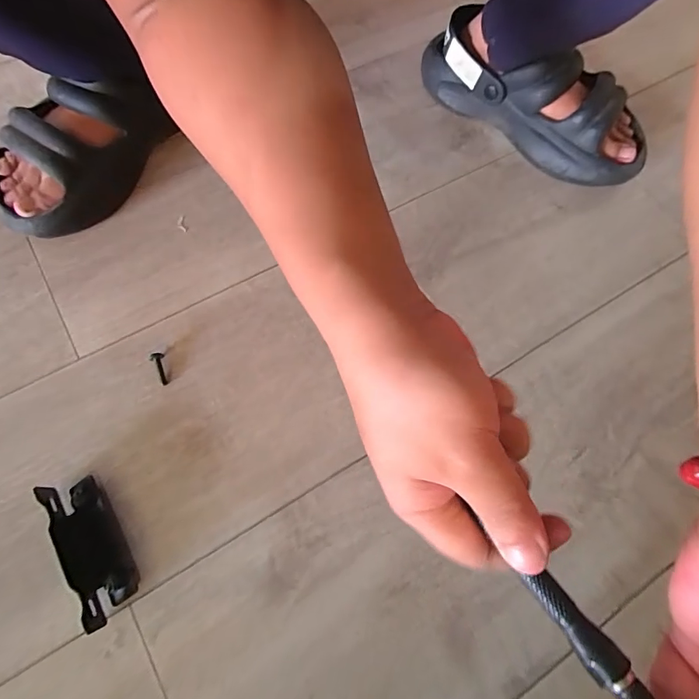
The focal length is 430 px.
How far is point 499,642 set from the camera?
317 mm

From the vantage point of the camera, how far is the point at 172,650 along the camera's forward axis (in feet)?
0.998

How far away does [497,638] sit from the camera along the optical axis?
0.318 m

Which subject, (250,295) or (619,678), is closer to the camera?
(619,678)

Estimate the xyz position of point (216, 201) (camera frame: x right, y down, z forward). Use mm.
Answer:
(-137, -152, 437)

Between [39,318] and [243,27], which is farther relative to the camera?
[39,318]

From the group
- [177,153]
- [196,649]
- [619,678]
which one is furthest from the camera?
[177,153]

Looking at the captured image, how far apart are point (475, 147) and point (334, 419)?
13.93 inches

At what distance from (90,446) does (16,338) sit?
126 millimetres

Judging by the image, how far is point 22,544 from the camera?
0.320 metres

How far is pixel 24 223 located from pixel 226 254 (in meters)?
0.178

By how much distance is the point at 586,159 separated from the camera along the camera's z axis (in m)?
0.444

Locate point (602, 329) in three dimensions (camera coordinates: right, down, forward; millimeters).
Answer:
(245, -19, 413)

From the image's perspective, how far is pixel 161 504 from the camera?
0.338m

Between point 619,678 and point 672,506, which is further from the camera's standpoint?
point 672,506

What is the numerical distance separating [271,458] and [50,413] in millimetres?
190

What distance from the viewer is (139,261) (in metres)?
0.410

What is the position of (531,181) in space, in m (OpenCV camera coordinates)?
(0.204, -0.188, 0.480)

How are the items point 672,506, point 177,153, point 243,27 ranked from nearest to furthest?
point 243,27, point 672,506, point 177,153

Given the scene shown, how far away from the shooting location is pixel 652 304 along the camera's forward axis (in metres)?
0.426

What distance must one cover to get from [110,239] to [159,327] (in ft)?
0.350

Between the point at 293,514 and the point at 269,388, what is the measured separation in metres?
0.107

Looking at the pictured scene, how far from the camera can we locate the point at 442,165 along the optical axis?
48.2 cm
